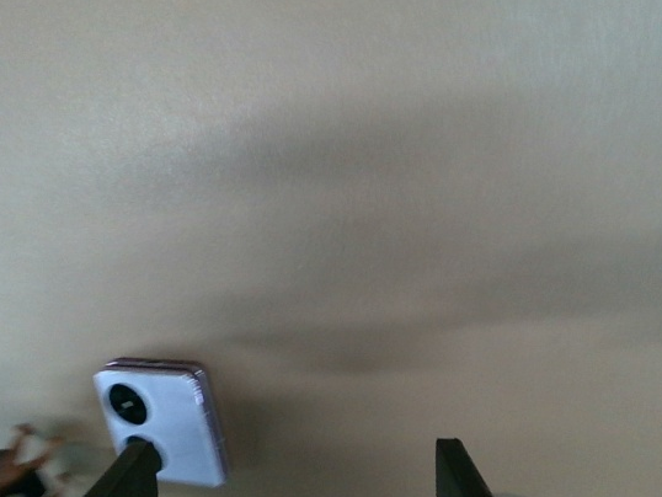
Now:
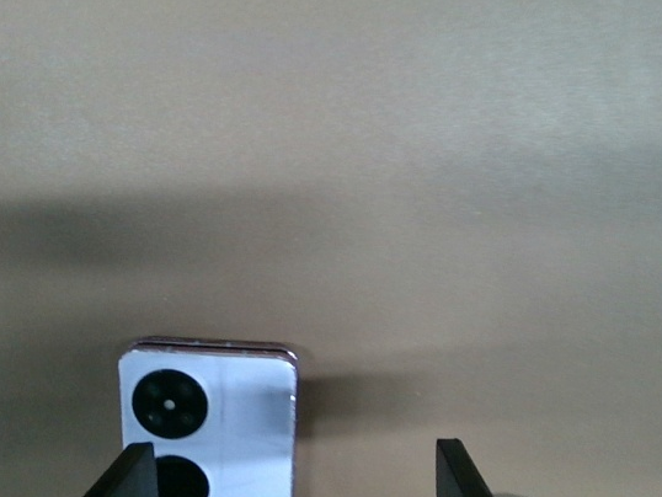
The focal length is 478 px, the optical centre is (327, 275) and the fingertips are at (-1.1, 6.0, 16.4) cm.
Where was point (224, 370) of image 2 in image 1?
[153, 384]
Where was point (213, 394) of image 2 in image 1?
[152, 398]
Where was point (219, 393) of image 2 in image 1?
[154, 398]
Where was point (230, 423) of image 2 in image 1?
[168, 416]
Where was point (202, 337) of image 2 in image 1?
[149, 357]
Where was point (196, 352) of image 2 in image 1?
[136, 371]
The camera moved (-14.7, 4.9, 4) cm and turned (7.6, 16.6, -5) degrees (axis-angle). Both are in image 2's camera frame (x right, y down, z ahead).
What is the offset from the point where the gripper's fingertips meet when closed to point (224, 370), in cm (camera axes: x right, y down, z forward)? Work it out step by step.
Same point in image 1: (153, 384)
Lens distortion: small
Without the rotation = (153, 384) rotated by (-7.6, -16.6, 5) degrees = (-56, 454)
Shift in x = -56 - 224 = -280 px
Pixels from centre = -56 - 327 = -383 px
Depth = (focal length * move right - pixels from centre * move ahead) / shift = (478 * (-14.7) - (-383) * 4) / (-280) = (-7026.6 - (-1532)) / (-280) = -5494.6 / (-280) = 19.6 cm
Right of the camera = (x - centre x) * depth / focal length = (224 - 327) * 19.6 / 478 = -4.2 cm
Down from the camera = (y - centre y) * depth / focal length = (370 - 275) * 19.6 / 478 = 3.9 cm
Offset = (right, down, depth) - fingertips = (-4.2, 3.9, 19.6) - (-1.1, 6.0, 16.4) = (-3.1, -2.1, 3.2) cm
Would closing now pinch that exact spot? no
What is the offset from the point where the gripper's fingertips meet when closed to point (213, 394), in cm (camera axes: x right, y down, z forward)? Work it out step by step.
Same point in image 1: (152, 398)
Lens distortion: small
Without the rotation = (152, 398) rotated by (-7.6, -16.6, 5) degrees = (-60, 472)
Shift in x = -60 - 213 = -273 px
Pixels from centre = -60 - 327 = -387 px
Depth = (focal length * move right - pixels from centre * move ahead) / shift = (478 * (-14.7) - (-387) * 4) / (-273) = (-7026.6 - (-1548)) / (-273) = -5478.6 / (-273) = 20.1 cm
Right of the camera = (x - centre x) * depth / focal length = (213 - 327) * 20.1 / 478 = -4.8 cm
Down from the camera = (y - centre y) * depth / focal length = (394 - 275) * 20.1 / 478 = 5.0 cm
Offset = (right, down, depth) - fingertips = (-4.8, 5.0, 20.1) - (-1.1, 6.0, 16.4) = (-3.7, -1.0, 3.7) cm
Would closing now pinch that exact spot? no
